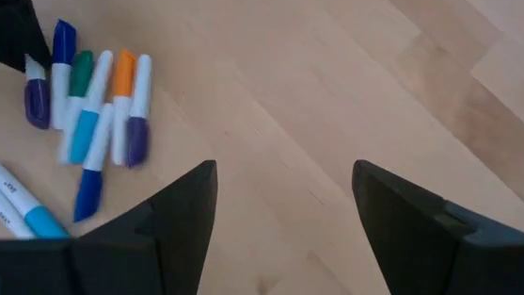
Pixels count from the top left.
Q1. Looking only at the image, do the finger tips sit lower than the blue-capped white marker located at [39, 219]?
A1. No.

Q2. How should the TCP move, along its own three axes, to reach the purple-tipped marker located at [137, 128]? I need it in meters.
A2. 0.102 meters left, then 0.025 meters down, then 0.112 meters forward.

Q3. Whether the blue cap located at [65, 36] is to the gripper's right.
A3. No.

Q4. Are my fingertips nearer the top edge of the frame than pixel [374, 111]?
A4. No.

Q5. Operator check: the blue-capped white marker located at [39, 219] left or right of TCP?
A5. Left.

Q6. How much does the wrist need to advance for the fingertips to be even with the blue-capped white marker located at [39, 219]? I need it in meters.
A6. 0.078 meters.

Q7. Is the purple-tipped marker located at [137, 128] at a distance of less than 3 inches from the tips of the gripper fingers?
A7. No.

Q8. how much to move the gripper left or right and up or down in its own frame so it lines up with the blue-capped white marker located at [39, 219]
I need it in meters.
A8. 0.166 meters left, then 0.080 meters down.

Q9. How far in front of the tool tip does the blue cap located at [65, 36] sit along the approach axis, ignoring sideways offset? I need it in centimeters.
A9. 14.8 centimeters.

